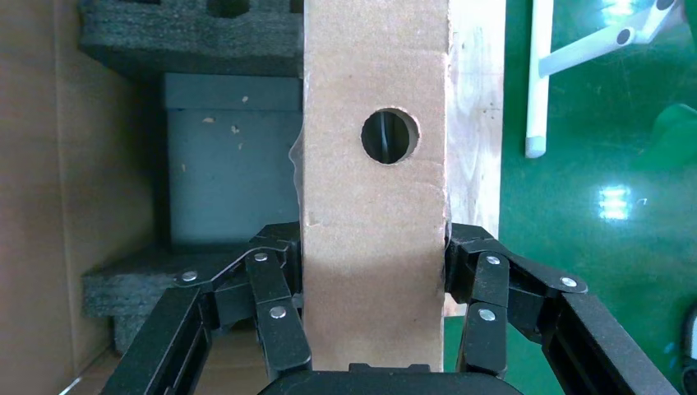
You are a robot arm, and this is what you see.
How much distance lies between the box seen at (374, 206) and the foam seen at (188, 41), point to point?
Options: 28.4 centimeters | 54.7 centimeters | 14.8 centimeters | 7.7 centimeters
28.4 centimeters
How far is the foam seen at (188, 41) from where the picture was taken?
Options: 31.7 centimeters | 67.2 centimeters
31.7 centimeters
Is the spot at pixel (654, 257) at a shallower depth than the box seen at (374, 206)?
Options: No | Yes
No
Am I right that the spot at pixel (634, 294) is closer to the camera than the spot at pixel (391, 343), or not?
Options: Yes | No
No
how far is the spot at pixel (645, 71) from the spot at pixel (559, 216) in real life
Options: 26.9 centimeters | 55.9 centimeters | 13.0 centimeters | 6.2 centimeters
55.9 centimeters
